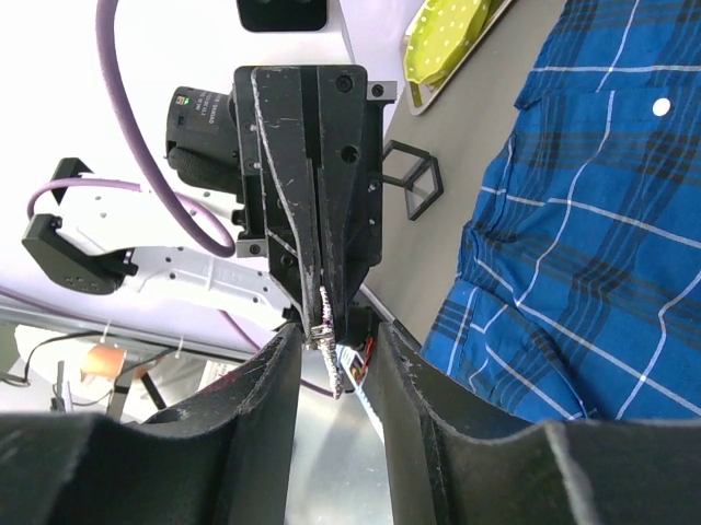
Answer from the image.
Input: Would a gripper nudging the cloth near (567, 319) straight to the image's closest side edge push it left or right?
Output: Right.
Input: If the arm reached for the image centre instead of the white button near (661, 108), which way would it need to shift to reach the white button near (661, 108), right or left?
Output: Right.
